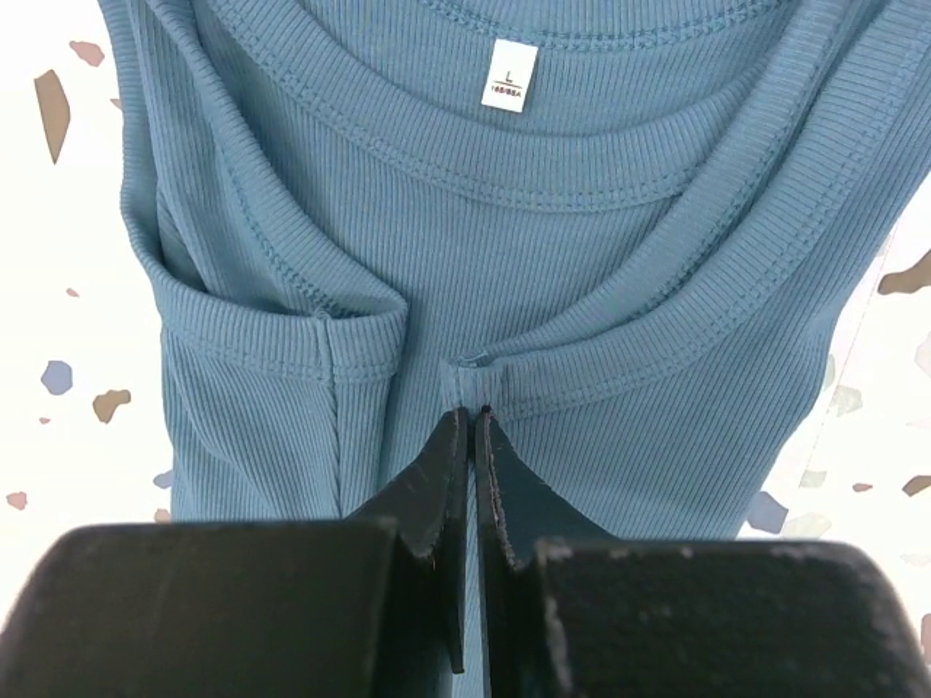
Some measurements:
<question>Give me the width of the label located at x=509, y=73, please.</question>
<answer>1.1 cm</answer>
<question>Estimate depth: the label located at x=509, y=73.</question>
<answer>14.7 cm</answer>
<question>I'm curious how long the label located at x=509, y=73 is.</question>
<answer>1.7 cm</answer>
